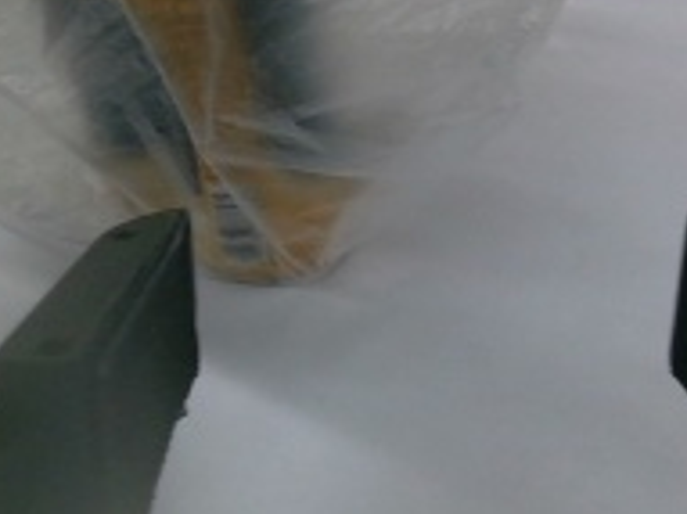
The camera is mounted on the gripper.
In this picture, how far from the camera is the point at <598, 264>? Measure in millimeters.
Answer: 255 millimeters
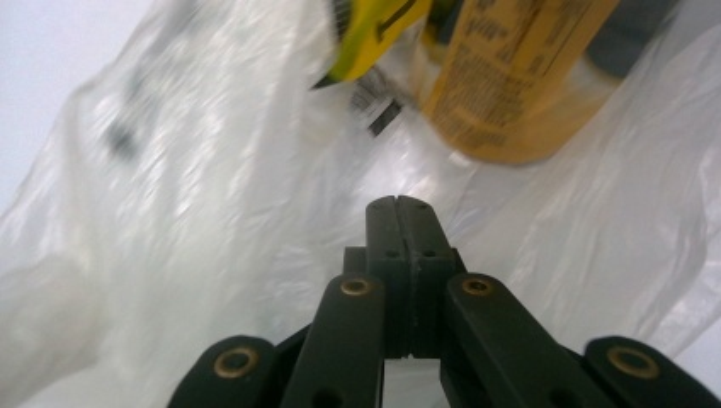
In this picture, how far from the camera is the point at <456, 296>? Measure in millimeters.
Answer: 67 millimeters
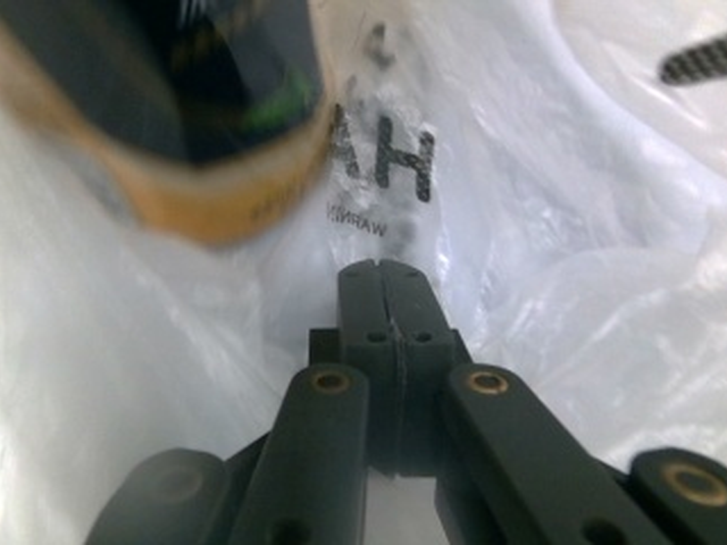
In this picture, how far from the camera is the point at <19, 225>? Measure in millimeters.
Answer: 113 millimeters
